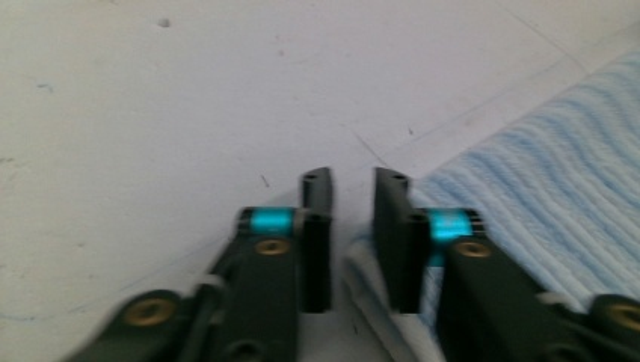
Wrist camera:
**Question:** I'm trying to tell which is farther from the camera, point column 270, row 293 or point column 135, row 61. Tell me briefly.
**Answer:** The farther one is point column 135, row 61.

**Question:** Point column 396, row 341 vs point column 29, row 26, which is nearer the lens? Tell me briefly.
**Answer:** Point column 396, row 341 is in front.

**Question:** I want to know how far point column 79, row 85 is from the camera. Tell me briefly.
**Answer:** Around 13.3 cm.

